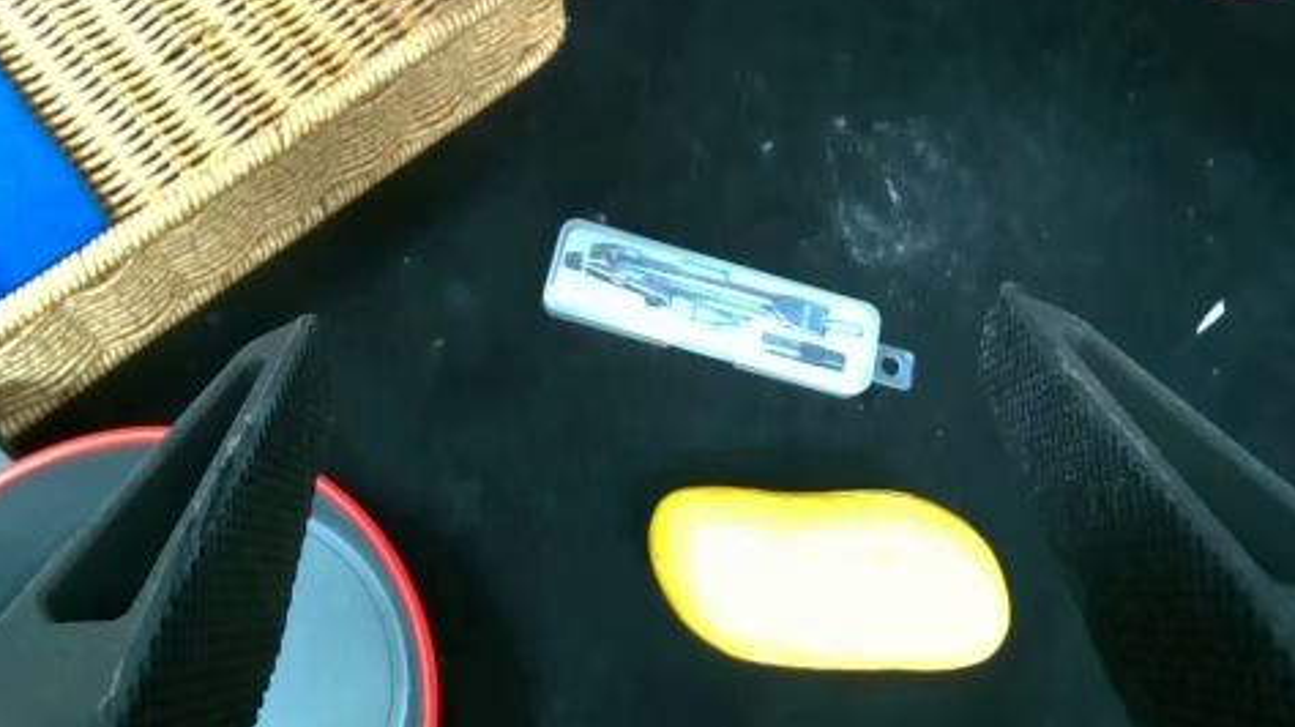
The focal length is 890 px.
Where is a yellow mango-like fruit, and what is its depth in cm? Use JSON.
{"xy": [815, 580], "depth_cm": 27.1}
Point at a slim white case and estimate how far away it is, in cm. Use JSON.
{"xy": [640, 288], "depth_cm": 32.4}
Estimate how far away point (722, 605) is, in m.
0.27
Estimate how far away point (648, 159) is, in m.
0.35
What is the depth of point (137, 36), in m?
0.32
